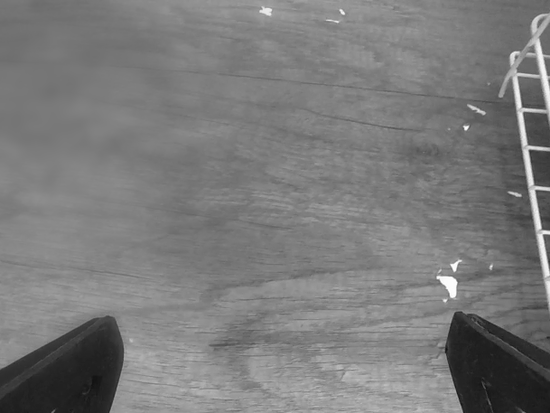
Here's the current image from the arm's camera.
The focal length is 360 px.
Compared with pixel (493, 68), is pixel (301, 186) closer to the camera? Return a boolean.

true

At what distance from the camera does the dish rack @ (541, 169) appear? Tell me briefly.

Looks like 25.3 cm.

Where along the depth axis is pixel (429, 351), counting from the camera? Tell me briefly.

Close to 20.8 cm.

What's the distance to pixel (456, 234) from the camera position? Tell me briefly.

Its depth is about 23.4 cm.

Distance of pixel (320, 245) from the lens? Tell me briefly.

Close to 22.6 cm.

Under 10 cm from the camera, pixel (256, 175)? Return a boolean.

false

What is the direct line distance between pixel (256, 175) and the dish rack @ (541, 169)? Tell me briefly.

roughly 20.8 cm

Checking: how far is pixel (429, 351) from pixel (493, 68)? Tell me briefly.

approx 23.0 cm

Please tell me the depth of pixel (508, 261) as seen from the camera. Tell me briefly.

Approximately 22.9 cm.

